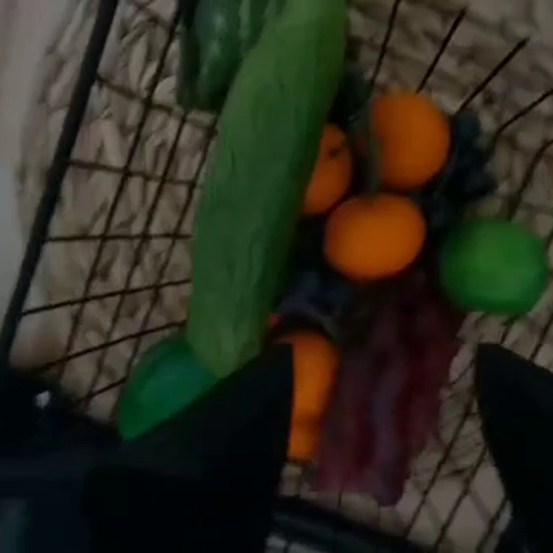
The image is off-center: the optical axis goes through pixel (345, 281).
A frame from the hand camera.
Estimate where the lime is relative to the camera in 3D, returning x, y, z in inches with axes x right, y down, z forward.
(2.6, -0.3, 8.9)
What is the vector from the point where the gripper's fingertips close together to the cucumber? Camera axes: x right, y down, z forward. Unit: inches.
(-1.6, -2.1, 2.6)
